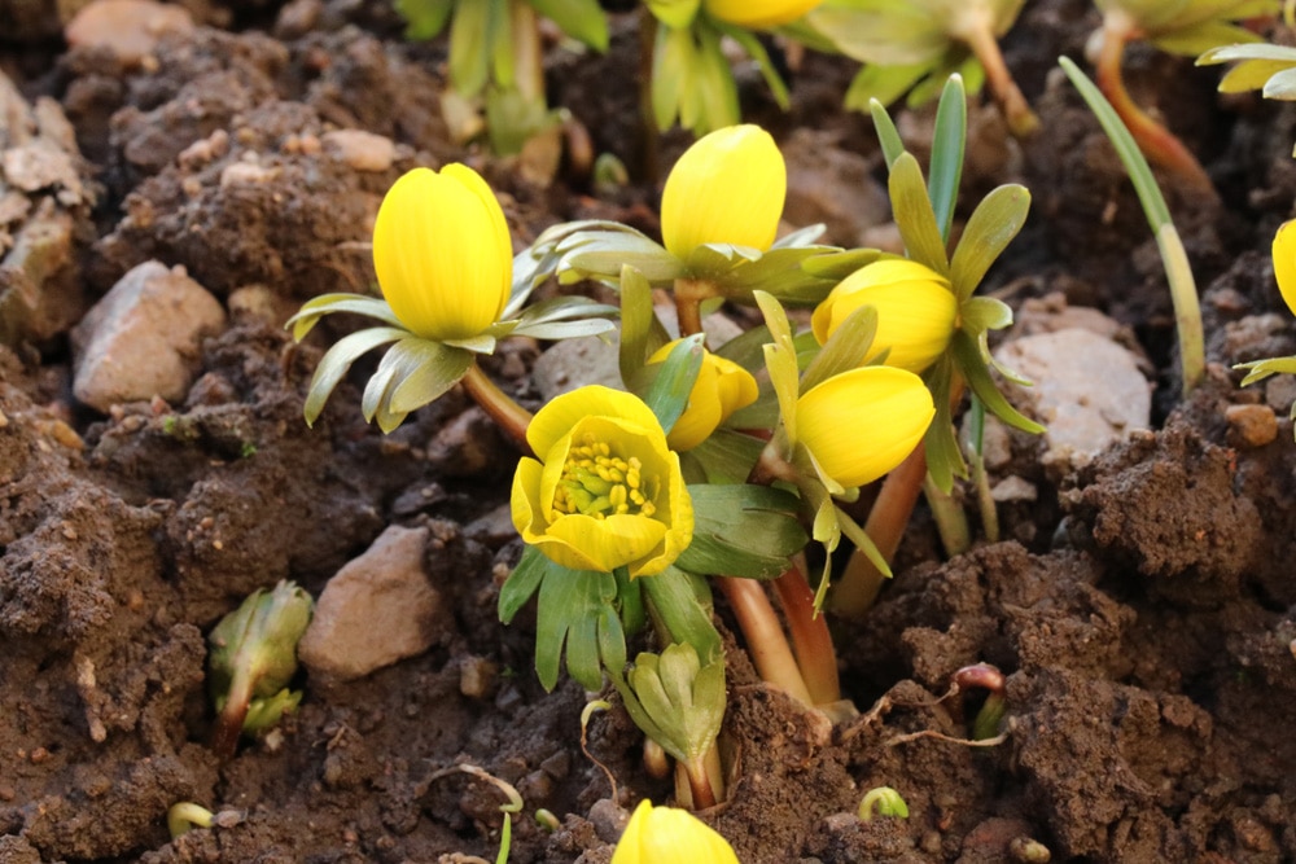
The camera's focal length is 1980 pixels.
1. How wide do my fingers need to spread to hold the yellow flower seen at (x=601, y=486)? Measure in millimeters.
24 mm
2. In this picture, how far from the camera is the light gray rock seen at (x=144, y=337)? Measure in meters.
0.303 m
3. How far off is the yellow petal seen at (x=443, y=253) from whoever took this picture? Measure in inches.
9.7 in
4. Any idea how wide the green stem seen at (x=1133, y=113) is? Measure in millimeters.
3 mm
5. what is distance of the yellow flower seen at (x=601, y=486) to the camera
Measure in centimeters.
23.8 cm
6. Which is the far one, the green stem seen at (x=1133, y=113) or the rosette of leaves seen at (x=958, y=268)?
The green stem
